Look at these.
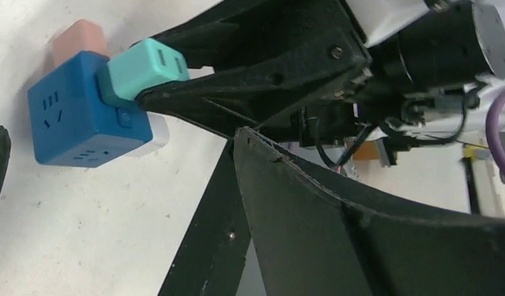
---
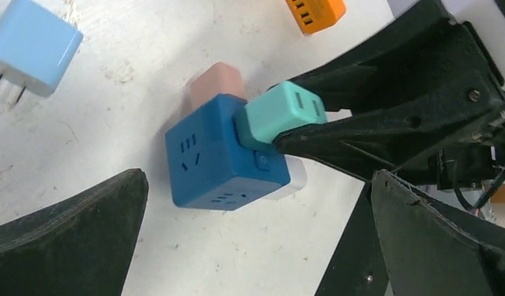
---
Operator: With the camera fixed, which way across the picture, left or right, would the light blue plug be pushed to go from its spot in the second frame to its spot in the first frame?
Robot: left
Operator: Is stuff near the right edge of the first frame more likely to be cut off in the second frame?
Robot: yes
